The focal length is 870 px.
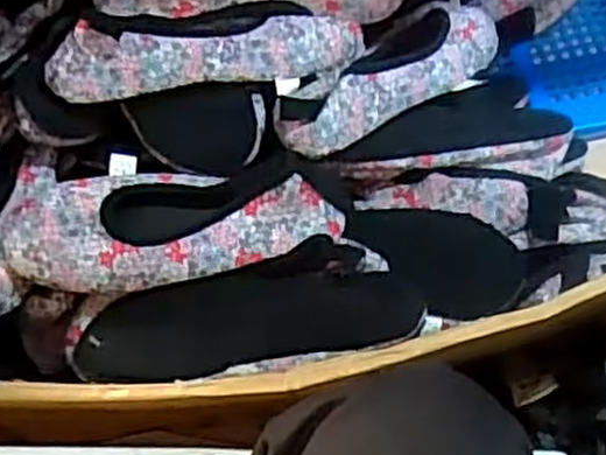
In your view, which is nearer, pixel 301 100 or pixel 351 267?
pixel 351 267

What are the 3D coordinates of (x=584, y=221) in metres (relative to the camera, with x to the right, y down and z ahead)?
(0.248, -0.006, 0.748)

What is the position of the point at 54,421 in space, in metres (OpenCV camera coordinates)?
(-0.226, 0.178, 0.816)

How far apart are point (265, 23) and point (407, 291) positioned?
26.1 cm

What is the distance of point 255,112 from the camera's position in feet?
2.460

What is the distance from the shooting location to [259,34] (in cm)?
74.6

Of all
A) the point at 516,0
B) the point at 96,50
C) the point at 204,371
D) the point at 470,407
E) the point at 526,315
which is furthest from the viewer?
the point at 516,0

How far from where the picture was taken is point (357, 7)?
0.767 m

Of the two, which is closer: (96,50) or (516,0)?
(96,50)

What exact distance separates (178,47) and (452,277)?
294 millimetres

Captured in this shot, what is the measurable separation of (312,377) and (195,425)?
34.8 centimetres

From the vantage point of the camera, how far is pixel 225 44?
0.736 metres

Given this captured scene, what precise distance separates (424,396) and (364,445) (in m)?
0.036

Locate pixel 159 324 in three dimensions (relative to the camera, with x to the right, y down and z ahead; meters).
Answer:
(-0.105, 0.072, 0.655)

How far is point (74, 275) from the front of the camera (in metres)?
0.675

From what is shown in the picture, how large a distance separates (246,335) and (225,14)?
292 mm

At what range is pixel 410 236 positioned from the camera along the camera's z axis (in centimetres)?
73.5

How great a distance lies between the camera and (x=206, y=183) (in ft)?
2.365

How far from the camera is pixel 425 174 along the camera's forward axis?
0.774m

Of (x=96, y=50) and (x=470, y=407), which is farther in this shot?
(x=96, y=50)

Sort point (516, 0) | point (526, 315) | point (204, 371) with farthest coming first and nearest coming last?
point (516, 0) → point (204, 371) → point (526, 315)

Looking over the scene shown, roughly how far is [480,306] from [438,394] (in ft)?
1.079

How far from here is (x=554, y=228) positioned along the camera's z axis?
747 millimetres
